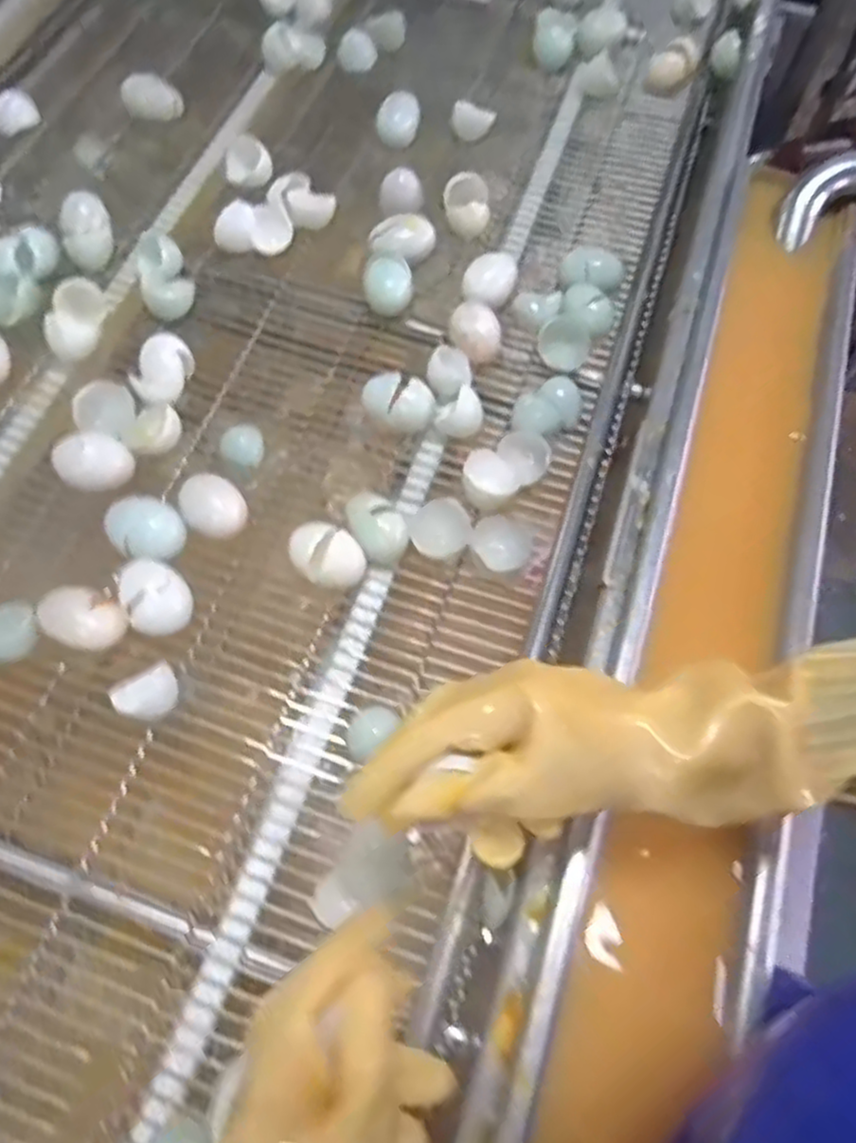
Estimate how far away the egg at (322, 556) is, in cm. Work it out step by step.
Edge pixels: (288, 556), (365, 556)
Actual span ≈ 5.9 cm
Span in the image = 365 − 288 = 77 px
Focal length ≈ 750 px
Distance = focal length × actual span / span in the image = 750 × 5.9 / 77 = 57.5 cm
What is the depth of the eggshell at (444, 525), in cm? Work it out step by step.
Edge pixels: (440, 497), (440, 561)
Actual span ≈ 5.0 cm
Span in the image = 561 − 497 = 64 px
Distance = focal length × actual span / span in the image = 750 × 5.0 / 64 = 58.6 cm
